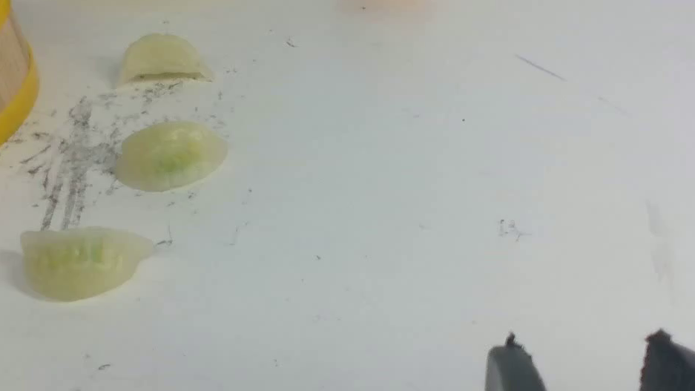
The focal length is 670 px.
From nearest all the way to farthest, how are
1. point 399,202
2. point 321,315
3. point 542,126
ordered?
point 321,315 → point 399,202 → point 542,126

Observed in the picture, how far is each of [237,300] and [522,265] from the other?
12.6cm

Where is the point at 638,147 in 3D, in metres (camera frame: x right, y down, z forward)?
(0.154, -0.025, 0.367)

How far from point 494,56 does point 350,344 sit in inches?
9.81

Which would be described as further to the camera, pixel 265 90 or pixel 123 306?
pixel 265 90

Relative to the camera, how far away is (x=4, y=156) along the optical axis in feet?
1.210

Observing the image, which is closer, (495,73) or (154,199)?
(154,199)

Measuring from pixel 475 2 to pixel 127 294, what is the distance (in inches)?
13.47

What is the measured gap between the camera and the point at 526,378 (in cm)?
9.8

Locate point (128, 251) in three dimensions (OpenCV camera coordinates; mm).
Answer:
(-98, 25, 297)

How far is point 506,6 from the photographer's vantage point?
1.644 feet

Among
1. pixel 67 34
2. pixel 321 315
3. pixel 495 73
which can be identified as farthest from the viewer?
pixel 67 34

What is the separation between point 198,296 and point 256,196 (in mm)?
70

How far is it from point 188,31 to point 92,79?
0.082 meters

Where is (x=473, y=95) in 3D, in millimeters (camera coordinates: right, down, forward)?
(75, -60, 410)

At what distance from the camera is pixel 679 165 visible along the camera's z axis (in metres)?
0.355

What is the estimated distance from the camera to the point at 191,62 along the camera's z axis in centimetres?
42.9

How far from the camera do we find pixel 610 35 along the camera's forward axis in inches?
18.25

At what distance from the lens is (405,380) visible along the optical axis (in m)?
0.255

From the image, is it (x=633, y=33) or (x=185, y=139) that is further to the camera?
(x=633, y=33)

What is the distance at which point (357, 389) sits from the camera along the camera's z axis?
0.252m

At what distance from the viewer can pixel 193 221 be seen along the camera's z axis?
326 mm

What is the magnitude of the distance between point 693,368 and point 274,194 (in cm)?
25.9
